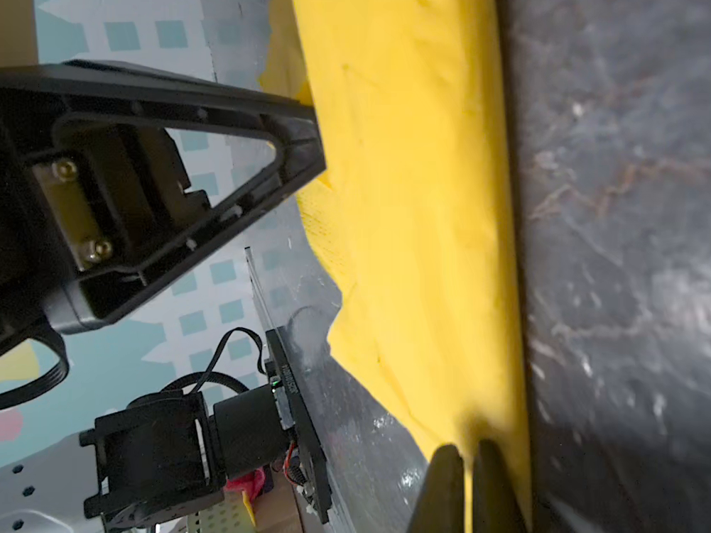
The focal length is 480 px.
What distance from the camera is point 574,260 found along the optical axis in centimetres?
6.0

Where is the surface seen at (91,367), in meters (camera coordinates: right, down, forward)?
(-0.327, 0.116, 0.744)

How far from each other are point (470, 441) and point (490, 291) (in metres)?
0.04

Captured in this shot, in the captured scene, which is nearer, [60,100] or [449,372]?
[449,372]

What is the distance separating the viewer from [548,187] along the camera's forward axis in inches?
2.40

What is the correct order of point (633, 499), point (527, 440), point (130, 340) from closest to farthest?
point (633, 499) → point (527, 440) → point (130, 340)

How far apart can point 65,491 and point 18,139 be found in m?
0.33

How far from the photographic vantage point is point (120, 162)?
0.499 feet

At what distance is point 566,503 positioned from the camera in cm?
7.7

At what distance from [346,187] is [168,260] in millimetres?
60

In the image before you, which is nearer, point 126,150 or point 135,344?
point 126,150

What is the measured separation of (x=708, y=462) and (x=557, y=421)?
0.089 feet

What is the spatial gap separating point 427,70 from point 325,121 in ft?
0.18

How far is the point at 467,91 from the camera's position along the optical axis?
0.212ft

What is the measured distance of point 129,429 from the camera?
427 millimetres

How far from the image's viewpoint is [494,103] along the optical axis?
0.210 ft

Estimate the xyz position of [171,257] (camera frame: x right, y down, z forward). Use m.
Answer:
(-0.049, -0.003, 0.151)

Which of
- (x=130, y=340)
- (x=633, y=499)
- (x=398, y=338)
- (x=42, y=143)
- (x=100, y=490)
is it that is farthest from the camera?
(x=130, y=340)

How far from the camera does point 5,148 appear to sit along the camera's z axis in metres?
0.14

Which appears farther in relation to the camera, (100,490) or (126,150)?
(100,490)

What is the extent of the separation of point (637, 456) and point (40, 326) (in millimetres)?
158

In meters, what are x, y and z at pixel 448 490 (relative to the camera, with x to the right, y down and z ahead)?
(0.016, 0.034, 0.082)

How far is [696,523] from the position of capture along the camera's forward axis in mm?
51
